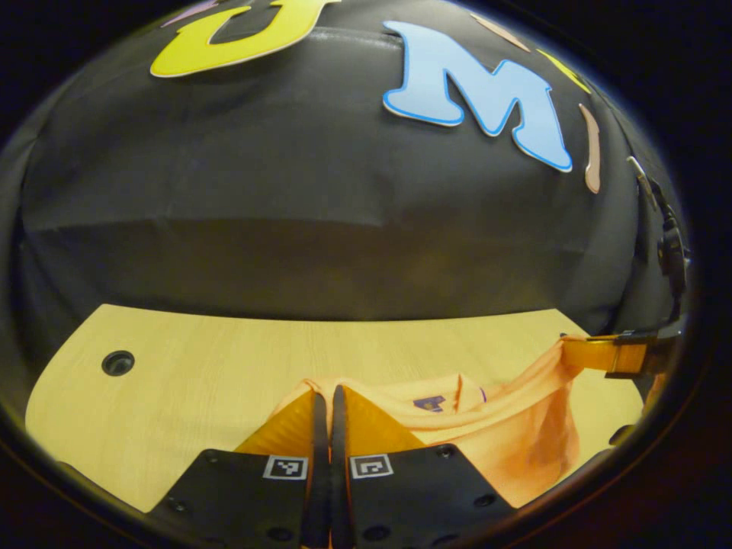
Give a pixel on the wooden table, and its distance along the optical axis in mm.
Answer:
(206,381), 218 mm

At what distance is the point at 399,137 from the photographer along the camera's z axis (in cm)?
28.8

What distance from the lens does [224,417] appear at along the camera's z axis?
0.182m

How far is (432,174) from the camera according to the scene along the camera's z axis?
0.312 meters

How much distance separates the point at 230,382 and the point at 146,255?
25.9 cm

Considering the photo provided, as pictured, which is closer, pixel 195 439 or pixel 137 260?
pixel 195 439

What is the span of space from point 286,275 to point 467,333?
0.338 m

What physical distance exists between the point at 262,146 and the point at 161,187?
6.43 inches

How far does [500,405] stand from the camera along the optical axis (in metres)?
0.233

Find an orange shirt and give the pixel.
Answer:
[526, 435]

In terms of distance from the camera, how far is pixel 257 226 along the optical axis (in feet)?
0.966

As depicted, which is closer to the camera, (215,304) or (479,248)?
(215,304)

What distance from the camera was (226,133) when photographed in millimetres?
236

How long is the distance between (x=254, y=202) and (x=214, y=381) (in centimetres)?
26.4

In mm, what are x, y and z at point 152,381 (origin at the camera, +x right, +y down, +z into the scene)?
(-254, 151, 183)

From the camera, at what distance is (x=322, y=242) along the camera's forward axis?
0.327m

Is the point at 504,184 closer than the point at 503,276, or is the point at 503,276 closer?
the point at 504,184

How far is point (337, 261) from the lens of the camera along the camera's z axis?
1.131 ft

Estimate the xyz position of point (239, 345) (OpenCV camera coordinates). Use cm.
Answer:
(-17.3, 11.3, 29.2)
